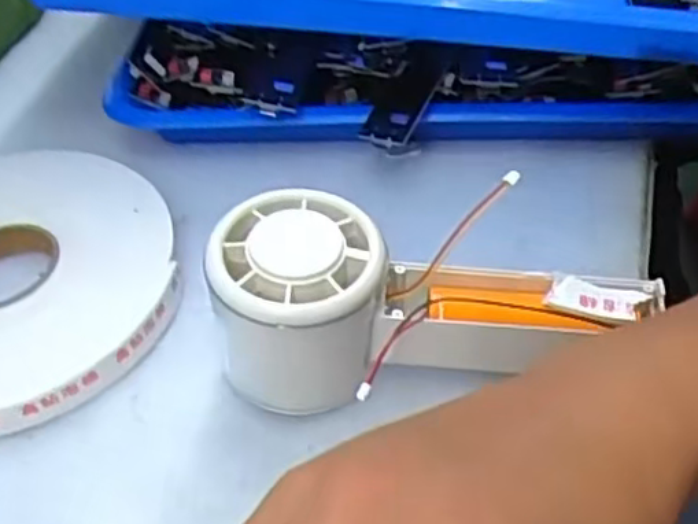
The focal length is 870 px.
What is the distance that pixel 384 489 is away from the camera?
162 millimetres

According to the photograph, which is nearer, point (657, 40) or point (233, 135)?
point (657, 40)

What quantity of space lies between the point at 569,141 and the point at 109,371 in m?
0.218

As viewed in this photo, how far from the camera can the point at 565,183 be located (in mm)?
382

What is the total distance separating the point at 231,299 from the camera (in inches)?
10.61

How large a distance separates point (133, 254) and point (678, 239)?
0.838 meters

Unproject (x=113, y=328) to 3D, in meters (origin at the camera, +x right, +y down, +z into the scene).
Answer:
(-0.093, 0.026, 0.347)

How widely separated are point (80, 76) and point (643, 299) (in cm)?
28.9

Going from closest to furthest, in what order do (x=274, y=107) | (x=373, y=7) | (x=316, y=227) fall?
(x=316, y=227)
(x=373, y=7)
(x=274, y=107)

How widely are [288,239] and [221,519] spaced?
94 mm

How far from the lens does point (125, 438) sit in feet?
1.011

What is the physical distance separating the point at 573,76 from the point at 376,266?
156 mm

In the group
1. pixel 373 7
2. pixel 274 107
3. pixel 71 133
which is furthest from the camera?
pixel 71 133

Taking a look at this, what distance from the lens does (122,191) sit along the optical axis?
0.375 meters

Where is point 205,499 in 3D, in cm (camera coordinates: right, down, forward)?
(-4.8, 7.9, 29.1)

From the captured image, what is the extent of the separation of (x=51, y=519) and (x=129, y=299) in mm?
92

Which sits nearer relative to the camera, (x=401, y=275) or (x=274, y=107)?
(x=401, y=275)

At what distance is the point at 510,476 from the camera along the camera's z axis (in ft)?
0.548

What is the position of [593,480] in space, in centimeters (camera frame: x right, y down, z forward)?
(5.0, 4.4, 17.6)

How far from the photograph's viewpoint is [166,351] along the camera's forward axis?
0.327m

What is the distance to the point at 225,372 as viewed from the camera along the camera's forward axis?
31.5 cm

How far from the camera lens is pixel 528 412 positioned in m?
0.192

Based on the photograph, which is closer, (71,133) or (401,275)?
(401,275)
